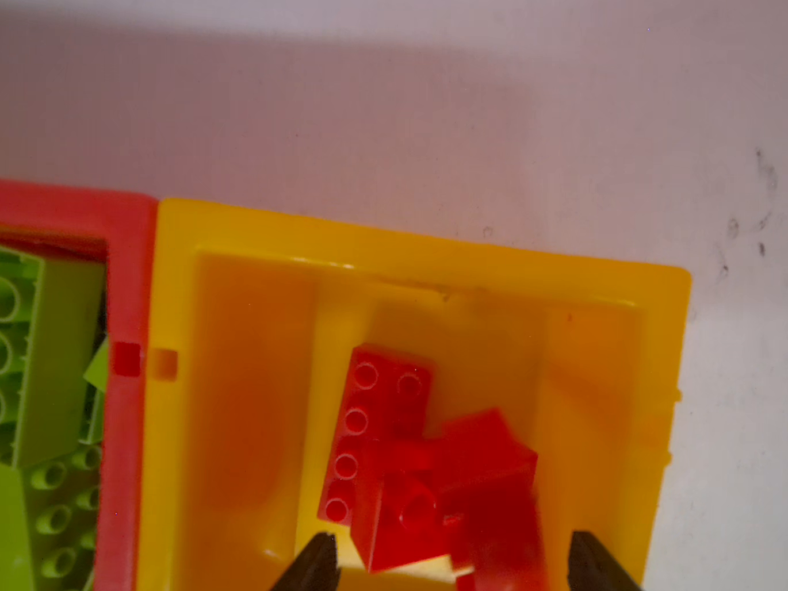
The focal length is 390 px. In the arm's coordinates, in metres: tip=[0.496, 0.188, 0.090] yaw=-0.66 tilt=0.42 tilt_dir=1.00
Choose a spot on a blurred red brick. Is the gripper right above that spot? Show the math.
Blurred red brick: at (505, 564)
Spot straight below the gripper: (451, 449)
Error right in the image ≈ 0.016 m
Error up in the image ≈ -0.011 m
Image right, in the arm's axes = (cos(yaw), sin(yaw)) = (cos(-0.66), sin(-0.66)) = (0.790, -0.613)
Image up, in the arm's axes = (-sin(yaw), cos(yaw)) = (0.613, 0.790)
Move = error right × image right + error up × image up = 0.016 × (0.790, -0.613) + (-0.011) × (0.613, 0.790) = (0.006, -0.018) m
New position = tip + move = (0.496, 0.188) + (0.006, -0.018) = (0.502, 0.170) m
Distance to move = √(0.006² + (-0.018)²) = 0.019 m
Lined up (within 0.02 m)? 0.019 < 0.02, so yes
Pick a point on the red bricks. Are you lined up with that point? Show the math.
Red bricks: at (378, 420)
Spot straight below the gripper: (451, 449)
Error right in the image ≈ -0.026 m
Error up in the image ≈ 0.019 m
Image right, in the arm's axes = (cos(yaw), sin(yaw)) = (cos(-0.66), sin(-0.66)) = (0.790, -0.613)
Image up, in the arm's axes = (-sin(yaw), cos(yaw)) = (0.613, 0.790)
Move = error right × image right + error up × image up = -0.026 × (0.790, -0.613) + 0.019 × (0.613, 0.790) = (-0.009, 0.031) m
New position = tip + move = (0.496, 0.188) + (-0.009, 0.031) = (0.487, 0.219) m
Distance to move = √((-0.009)² + 0.031²) = 0.032 m
Lined up (within 0.02 m)? 0.032 ≥ 0.02, so no
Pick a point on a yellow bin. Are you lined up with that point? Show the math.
Yellow bin: at (658, 409)
Spot straight below the gripper: (451, 449)
Error right in the image ≈ 0.048 m
Error up in the image ≈ 0.034 m
Image right, in the arm's axes = (cos(yaw), sin(yaw)) = (cos(-0.66), sin(-0.66)) = (0.790, -0.613)
Image up, in the arm's axes = (-sin(yaw), cos(yaw)) = (0.613, 0.790)
Move = error right × image right + error up × image up = 0.048 × (0.790, -0.613) + 0.034 × (0.613, 0.790) = (0.059, -0.003) m
New position = tip + move = (0.496, 0.188) + (0.059, -0.003) = (0.555, 0.185) m
Distance to move = √(0.059² + (-0.003)²) = 0.059 m
Lined up (within 0.02 m)? 0.059 ≥ 0.02, so no
